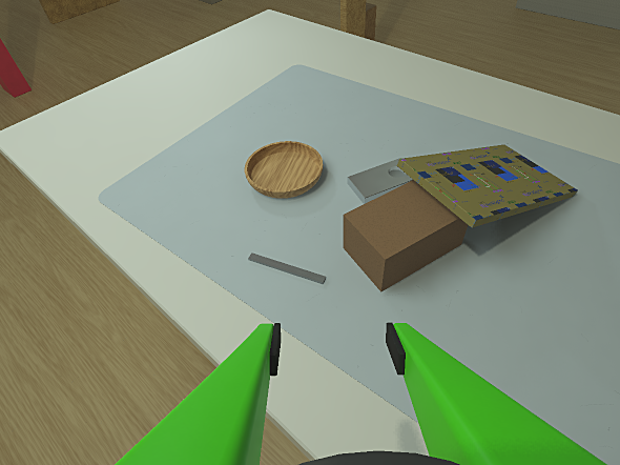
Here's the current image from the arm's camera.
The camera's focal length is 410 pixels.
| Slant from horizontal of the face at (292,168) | 0 deg |
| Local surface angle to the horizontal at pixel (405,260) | 90 deg |
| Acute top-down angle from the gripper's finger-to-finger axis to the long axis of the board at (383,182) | 24 deg |
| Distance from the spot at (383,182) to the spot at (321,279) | 15.5 cm |
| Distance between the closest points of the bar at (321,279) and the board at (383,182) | 11.5 cm |
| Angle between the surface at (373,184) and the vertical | 90 deg |
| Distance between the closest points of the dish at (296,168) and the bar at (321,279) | 8.4 cm |
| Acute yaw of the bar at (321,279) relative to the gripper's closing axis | 24 deg |
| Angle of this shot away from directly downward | 41 deg |
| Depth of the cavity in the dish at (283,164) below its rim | 1.3 cm |
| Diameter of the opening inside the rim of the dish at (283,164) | 9.5 cm |
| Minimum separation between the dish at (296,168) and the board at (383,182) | 3.3 cm |
